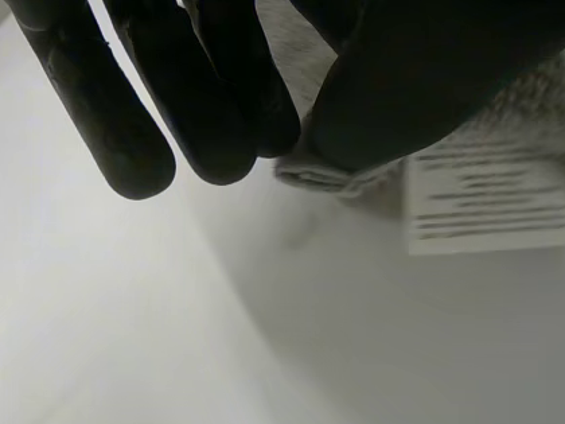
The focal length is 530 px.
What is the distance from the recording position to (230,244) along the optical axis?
229mm

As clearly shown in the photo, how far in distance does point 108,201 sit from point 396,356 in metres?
0.201

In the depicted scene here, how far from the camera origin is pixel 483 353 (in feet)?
0.507

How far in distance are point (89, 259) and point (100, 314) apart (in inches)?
1.59

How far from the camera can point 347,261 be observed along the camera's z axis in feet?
0.629

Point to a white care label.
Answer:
(494,199)

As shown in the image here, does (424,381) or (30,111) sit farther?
(30,111)

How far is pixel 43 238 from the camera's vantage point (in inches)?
12.83

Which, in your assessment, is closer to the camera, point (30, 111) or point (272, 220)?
point (272, 220)

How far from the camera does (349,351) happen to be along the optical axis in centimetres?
17.7

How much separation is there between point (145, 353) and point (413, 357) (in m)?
0.120

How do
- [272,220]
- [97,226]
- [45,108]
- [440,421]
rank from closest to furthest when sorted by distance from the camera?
1. [440,421]
2. [272,220]
3. [97,226]
4. [45,108]

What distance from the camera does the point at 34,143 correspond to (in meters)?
0.404

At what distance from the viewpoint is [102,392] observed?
0.768ft

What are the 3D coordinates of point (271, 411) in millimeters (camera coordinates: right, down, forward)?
(-4, 68, 184)

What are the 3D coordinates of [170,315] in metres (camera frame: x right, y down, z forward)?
(-0.049, 0.045, 0.232)

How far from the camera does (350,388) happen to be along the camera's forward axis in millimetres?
171

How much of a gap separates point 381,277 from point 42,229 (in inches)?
9.43
